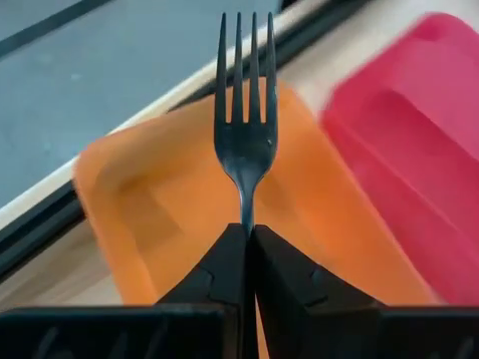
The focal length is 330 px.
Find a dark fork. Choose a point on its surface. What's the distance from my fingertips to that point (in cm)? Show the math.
Where the fingertips would meet: at (248, 238), depth ≈ 11.0 cm
Dark fork: at (243, 139), depth ≈ 10.8 cm
Forward = object depth − fingertip depth = 10.8 − 11.0 = -0.2 cm
Right of the fingertips ≈ -0.2 cm
Down from the fingertips ≈ -3.3 cm
Straight-line distance = √(forward² + right² + down²) = √((-0.2)² + (-0.2)² + (-3.3)²) = 3.3 cm
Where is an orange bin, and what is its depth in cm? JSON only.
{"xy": [157, 189], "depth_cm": 22.0}
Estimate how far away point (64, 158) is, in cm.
109.7
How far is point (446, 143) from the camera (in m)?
0.254
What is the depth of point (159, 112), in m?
0.236
